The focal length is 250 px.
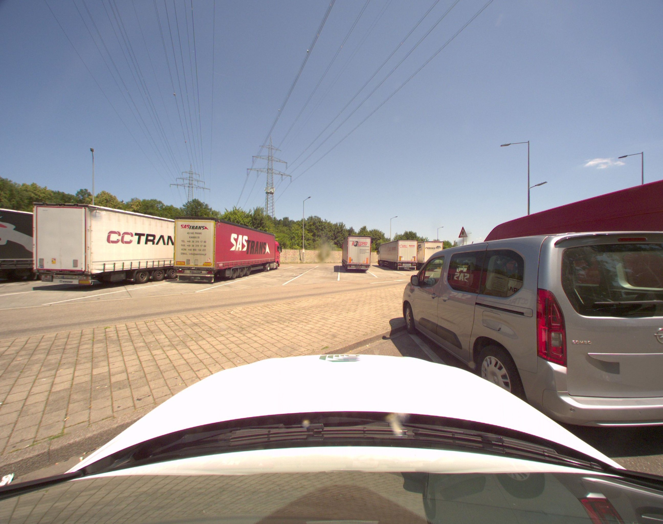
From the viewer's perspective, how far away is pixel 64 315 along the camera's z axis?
711 centimetres

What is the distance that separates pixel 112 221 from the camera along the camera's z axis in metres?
12.5

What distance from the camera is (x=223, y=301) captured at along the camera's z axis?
30.1 ft

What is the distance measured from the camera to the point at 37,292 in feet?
36.9

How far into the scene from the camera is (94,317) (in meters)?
6.71

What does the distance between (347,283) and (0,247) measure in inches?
745

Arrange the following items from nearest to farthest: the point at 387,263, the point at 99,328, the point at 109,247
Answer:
the point at 99,328, the point at 109,247, the point at 387,263

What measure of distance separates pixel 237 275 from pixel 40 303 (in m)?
10.2

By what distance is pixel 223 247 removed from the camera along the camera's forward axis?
16.1m

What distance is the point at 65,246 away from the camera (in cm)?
1143

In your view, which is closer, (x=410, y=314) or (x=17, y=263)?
(x=410, y=314)

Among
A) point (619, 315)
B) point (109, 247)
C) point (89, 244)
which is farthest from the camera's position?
point (109, 247)

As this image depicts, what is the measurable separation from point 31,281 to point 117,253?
7.23 metres

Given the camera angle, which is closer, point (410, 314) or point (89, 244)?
point (410, 314)

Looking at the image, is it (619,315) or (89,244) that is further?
(89,244)

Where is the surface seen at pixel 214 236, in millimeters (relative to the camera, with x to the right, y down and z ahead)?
(-7313, -1437, 14918)

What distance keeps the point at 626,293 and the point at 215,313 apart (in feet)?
23.5

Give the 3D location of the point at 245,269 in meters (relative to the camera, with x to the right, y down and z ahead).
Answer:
(-7.37, 0.70, 20.08)

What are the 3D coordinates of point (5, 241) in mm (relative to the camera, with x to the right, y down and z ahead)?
(-17791, -1024, 13360)

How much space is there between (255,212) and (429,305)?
148ft

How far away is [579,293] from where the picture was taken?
2.12 metres

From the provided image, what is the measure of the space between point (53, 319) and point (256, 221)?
39915mm

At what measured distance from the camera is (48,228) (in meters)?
11.4
